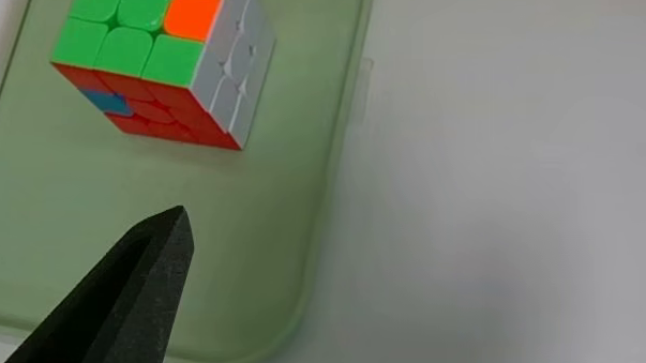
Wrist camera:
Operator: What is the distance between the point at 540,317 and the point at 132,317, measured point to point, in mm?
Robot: The estimated distance from the point at 132,317 to the point at 540,317 is 189 millimetres.
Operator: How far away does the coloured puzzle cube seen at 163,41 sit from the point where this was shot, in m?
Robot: From the lens, the coloured puzzle cube seen at 163,41 is about 0.252 metres away.
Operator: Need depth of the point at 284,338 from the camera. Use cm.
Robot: From where the picture was taken, the point at 284,338 is about 26.1 centimetres away.
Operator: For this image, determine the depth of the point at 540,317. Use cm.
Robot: Along the camera's viewing axis, the point at 540,317 is 24.7 centimetres out.
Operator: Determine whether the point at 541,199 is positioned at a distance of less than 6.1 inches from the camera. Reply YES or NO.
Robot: NO
